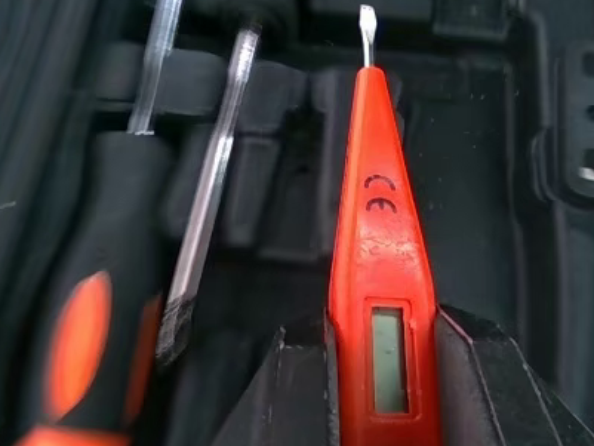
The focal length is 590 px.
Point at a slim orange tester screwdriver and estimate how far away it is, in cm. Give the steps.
Pixel: (378, 279)
Edges: (331, 323), (435, 319)
Span in pixels = √((435 − 331)² + (323 − 319)²) = 104 px
Real span ≈ 1.6 cm
Depth = focal length × real span ÷ span in pixels = 590 × 1.6 ÷ 104 = 9.1 cm
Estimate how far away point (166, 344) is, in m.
0.135
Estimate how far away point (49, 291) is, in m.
0.135
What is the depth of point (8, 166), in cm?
13.9
